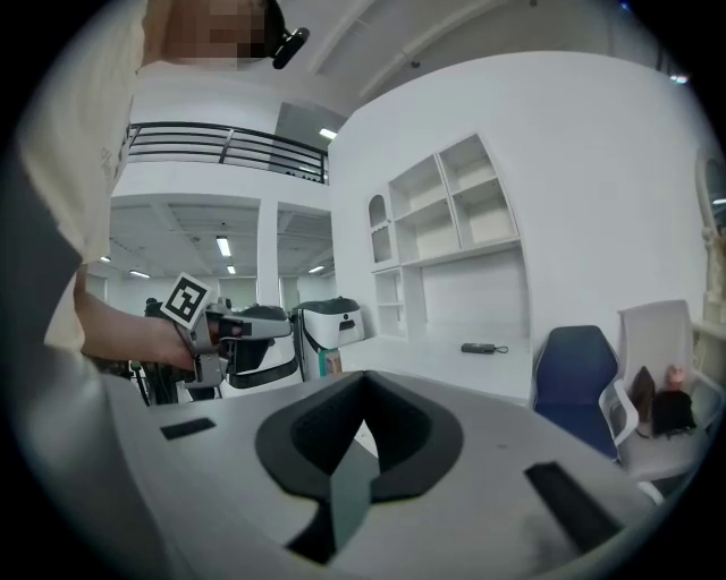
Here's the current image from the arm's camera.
Operator: Does the camera see the spot at pixel x=280, y=230 from a shorter distance than the spot at pixel x=377, y=359? Reply YES or NO.
Robot: NO
Operator: Which is nearest the camera out of the spot at pixel x=235, y=300 and the spot at pixel x=508, y=324?
Robot: the spot at pixel x=508, y=324
Operator: How far from the camera would you say the spot at pixel x=437, y=316 is, in centimetres?
Robot: ~119.3 centimetres
Operator: Which of the spot at pixel x=501, y=202 and the spot at pixel x=294, y=264 is at the greater distance from the camera?
Robot: the spot at pixel x=294, y=264
Operator: Estimate how far the spot at pixel x=508, y=324 lies from the spot at pixel x=235, y=300 in the physical scene. Report lengths in centimetres.
Robot: ~683.5 centimetres
Operator: Calculate the distance from the spot at pixel x=501, y=202 to the spot at pixel x=294, y=264. Report lengths in centimetres.
Robot: ~544.7 centimetres
